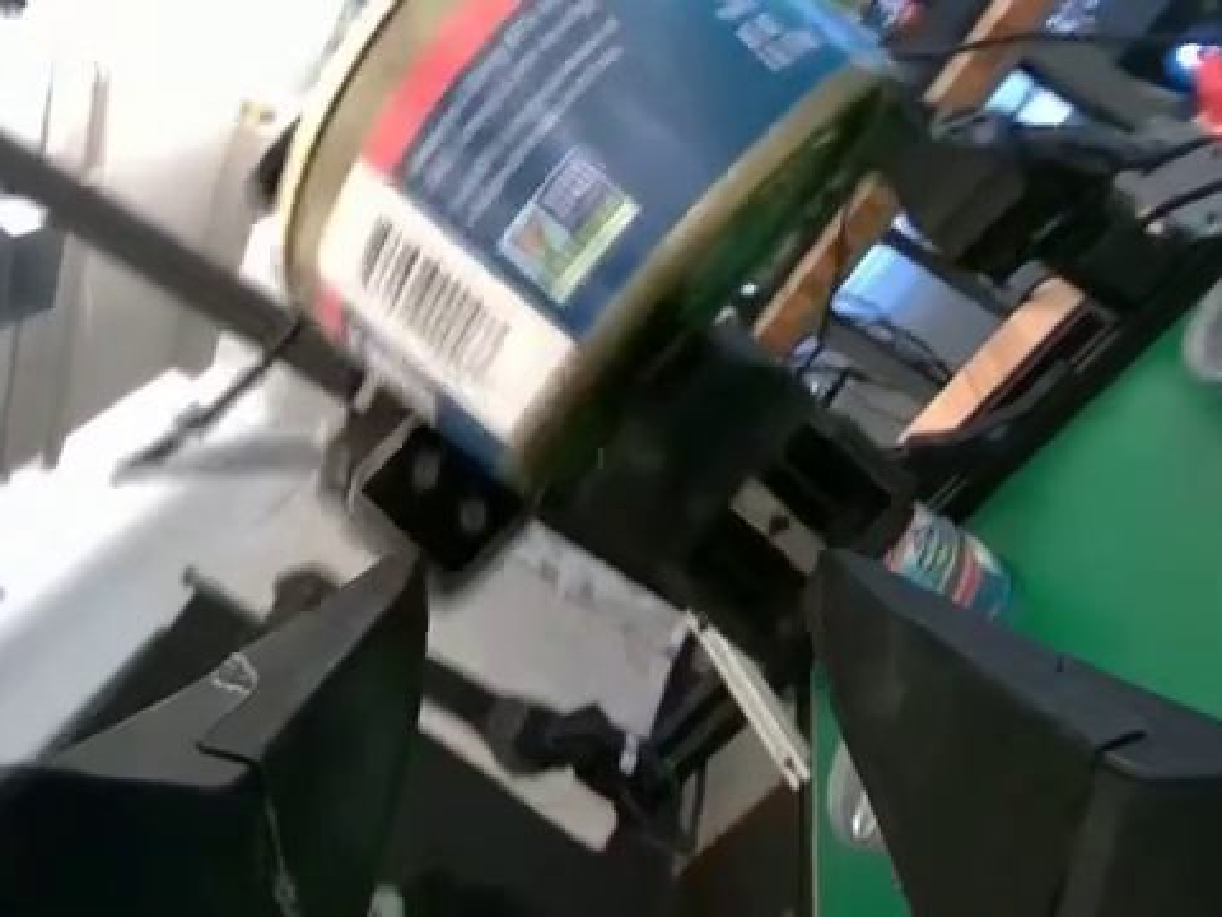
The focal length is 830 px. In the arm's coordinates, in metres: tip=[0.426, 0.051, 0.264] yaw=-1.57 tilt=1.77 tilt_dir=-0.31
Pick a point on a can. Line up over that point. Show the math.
Can: at (566, 177)
Going straight down, the gripper lands at: (640, 594)
Error right in the picture ≈ 0.035 m (measured in the arm's xy plane; from this camera angle, the point appears left of the landing spot)
Error up in the picture ≈ -0.018 m (measured in the arm's xy plane; from this camera angle, the point appears above the landing spot)
Picture right, in the arm's axes = (cos(yaw), sin(yaw)) = (cos(-1.57), sin(-1.57)) = (0.001, -1.000)
Picture up, in the arm's axes = (-sin(yaw), cos(yaw)) = (1.000, 0.001)
Move = error right × picture right + error up × picture up = 0.035 × (0.001, -1.000) + (-0.018) × (1.000, 0.001) = (-0.018, -0.035) m
New position = tip + move = (0.426, 0.051) + (-0.018, -0.035) = (0.408, 0.016) m
Distance to move = √((-0.018)² + (-0.035)²) = 0.039 m
Lined up before moving (within 0.02 m)? 0.039 ≥ 0.02, so no
